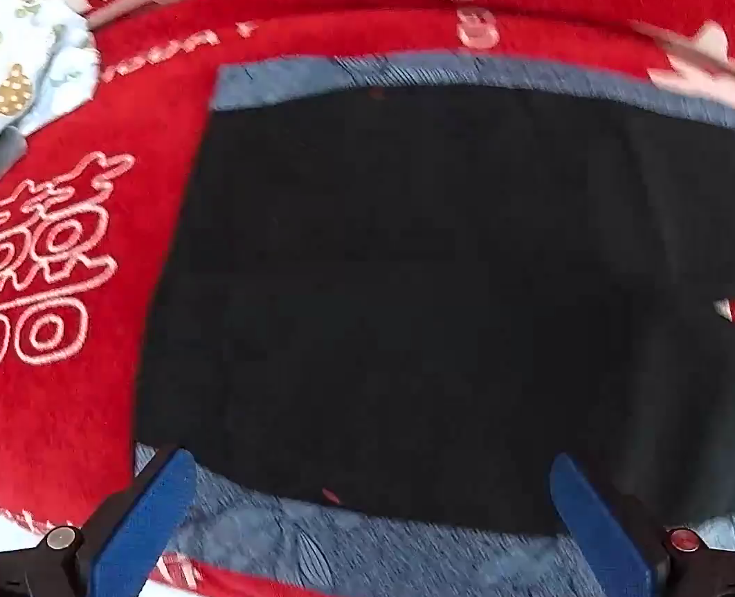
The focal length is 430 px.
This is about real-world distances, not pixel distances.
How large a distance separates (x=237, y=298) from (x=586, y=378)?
21.3 cm

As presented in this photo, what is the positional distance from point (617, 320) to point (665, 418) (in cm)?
6.6

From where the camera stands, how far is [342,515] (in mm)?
221

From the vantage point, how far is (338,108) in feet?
0.94

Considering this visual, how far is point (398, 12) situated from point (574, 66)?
167mm

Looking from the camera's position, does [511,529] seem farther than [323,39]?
No

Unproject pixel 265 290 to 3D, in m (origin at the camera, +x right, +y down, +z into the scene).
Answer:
(-0.063, -0.005, 0.258)

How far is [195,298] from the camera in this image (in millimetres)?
271

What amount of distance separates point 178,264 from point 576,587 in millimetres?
336

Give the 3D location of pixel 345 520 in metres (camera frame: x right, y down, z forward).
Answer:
(-0.013, 0.127, 0.220)

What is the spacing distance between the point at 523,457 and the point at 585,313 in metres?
0.09

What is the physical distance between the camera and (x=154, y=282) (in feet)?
0.94

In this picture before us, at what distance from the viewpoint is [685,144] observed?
0.24 meters

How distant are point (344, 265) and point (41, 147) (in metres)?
0.40

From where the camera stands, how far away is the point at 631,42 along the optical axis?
294mm

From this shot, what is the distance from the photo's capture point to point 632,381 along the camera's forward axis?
202 millimetres

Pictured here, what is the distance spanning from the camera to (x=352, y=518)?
0.721 feet

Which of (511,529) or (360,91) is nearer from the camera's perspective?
(511,529)

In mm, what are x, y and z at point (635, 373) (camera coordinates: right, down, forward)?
(152, 40, 204)

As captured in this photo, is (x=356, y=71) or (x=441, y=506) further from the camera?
(x=356, y=71)

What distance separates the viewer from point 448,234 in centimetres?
24.6
